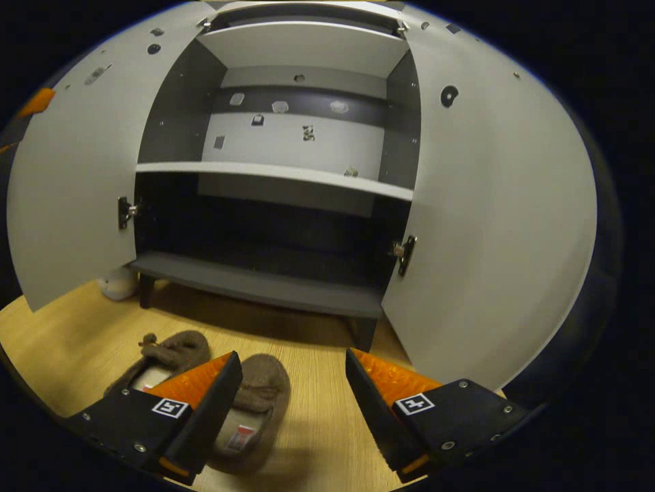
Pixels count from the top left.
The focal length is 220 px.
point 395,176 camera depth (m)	0.45
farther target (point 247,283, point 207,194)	point 207,194
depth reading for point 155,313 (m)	0.32
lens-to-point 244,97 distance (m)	0.47
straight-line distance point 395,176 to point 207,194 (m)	0.49
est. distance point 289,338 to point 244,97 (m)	0.74
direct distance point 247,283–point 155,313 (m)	0.24
